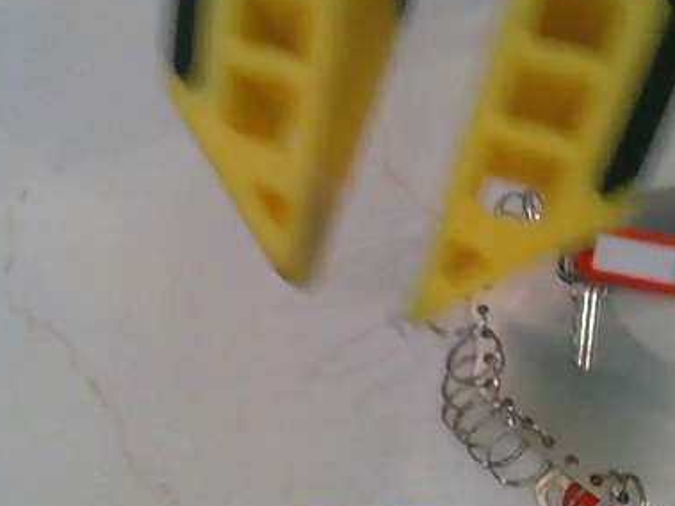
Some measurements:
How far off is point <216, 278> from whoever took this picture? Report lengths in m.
0.319
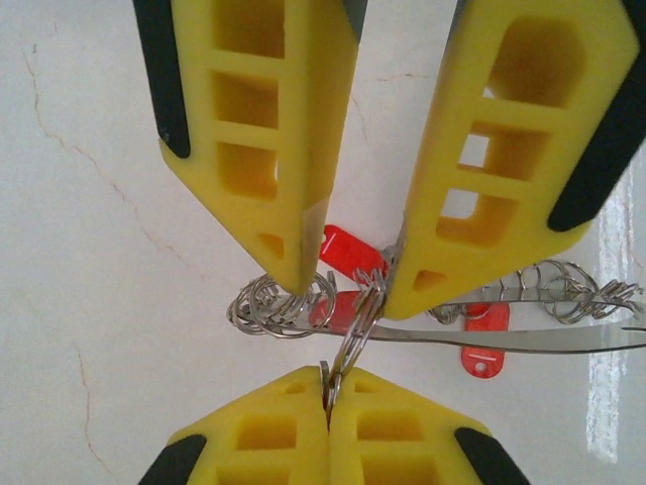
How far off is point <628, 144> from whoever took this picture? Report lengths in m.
0.051
